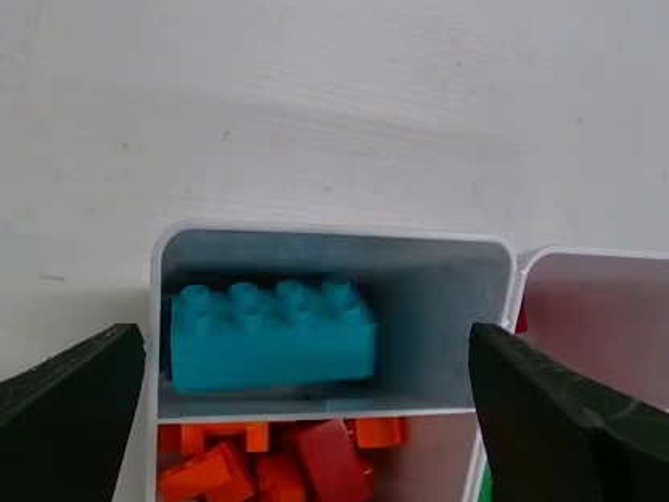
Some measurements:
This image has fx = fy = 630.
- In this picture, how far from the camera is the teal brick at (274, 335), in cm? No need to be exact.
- 20cm
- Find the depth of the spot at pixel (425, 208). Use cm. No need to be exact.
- 31cm
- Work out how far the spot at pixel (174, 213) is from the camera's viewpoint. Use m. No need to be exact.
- 0.28m
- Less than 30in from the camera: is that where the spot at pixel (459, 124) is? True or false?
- true
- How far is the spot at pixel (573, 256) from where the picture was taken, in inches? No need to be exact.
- 7in
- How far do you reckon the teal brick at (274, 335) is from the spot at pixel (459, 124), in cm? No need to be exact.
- 17cm
